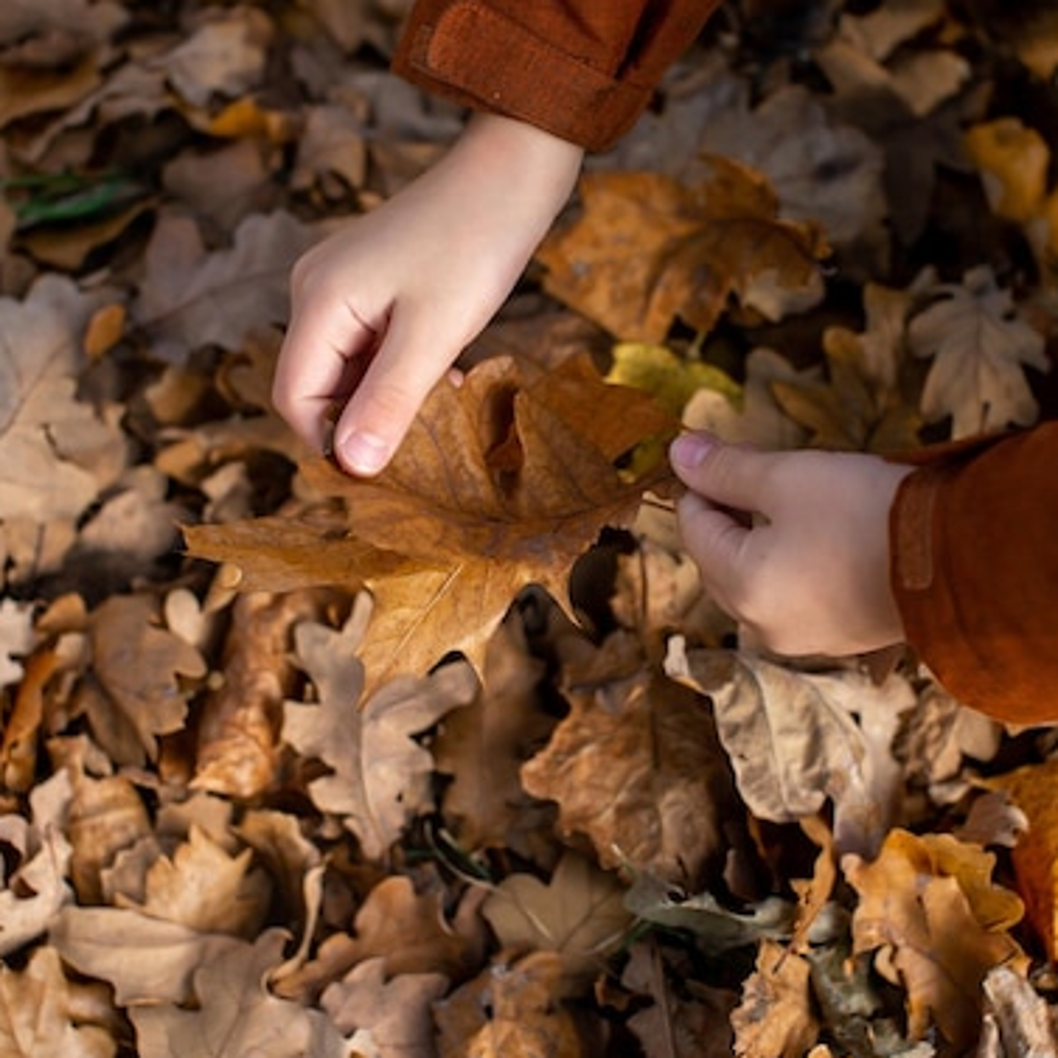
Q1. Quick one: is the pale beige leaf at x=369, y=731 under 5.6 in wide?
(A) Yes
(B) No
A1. (A)

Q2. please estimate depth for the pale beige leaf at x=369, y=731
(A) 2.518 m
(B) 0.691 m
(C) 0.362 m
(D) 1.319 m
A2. (B)

